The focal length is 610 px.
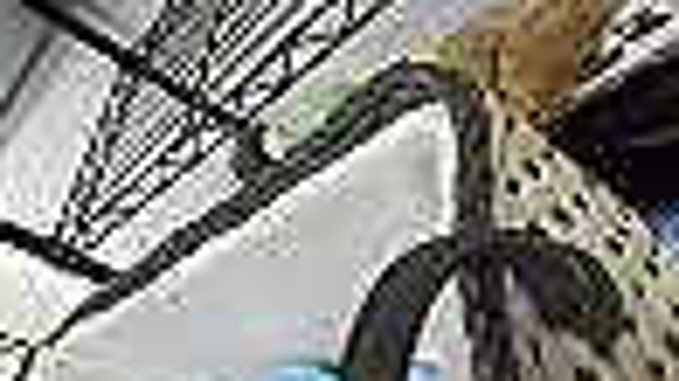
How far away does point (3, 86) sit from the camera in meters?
0.83

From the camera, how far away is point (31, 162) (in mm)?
1002

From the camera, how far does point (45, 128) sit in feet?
3.01

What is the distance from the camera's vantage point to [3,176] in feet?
3.44

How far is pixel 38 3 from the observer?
26.74 inches

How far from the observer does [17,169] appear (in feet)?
3.37

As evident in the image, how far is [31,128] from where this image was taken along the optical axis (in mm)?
920

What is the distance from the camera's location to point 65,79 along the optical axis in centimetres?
82.5
